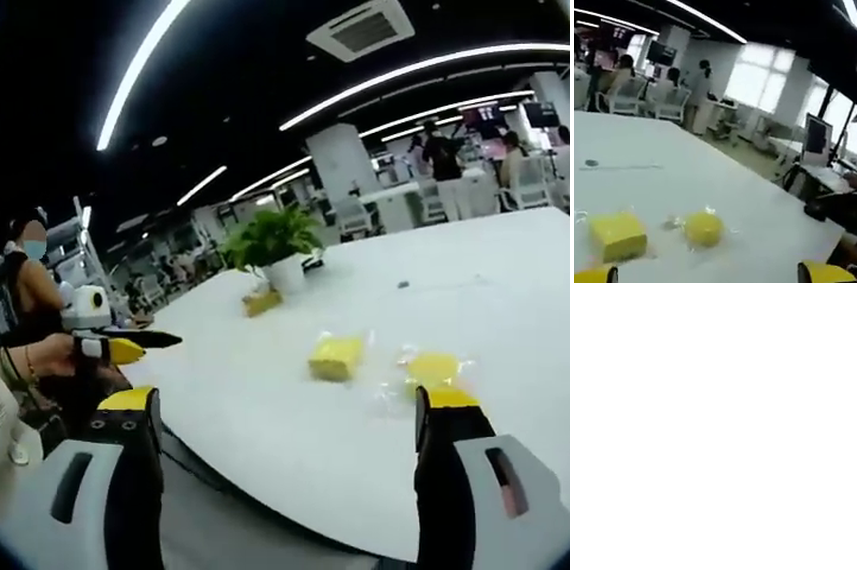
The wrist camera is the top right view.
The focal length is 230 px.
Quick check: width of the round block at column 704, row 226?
8.2cm.
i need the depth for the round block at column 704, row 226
44.9cm.
